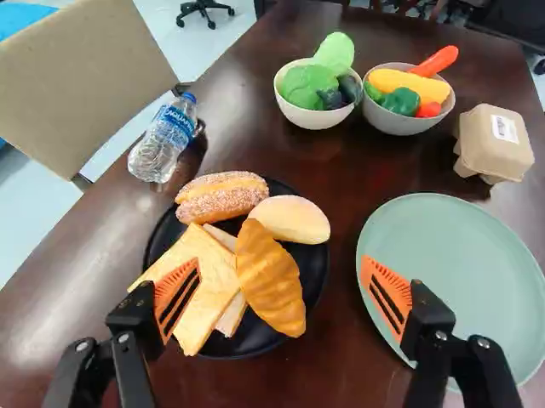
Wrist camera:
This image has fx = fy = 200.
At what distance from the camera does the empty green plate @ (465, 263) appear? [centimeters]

28 centimeters.

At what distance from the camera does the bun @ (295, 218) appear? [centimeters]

26 centimeters.

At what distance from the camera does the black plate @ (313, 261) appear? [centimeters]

28 centimeters.

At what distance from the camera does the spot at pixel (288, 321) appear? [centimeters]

22 centimeters.

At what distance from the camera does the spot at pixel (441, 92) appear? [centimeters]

37 centimeters.

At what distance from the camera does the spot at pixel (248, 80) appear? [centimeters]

49 centimeters.

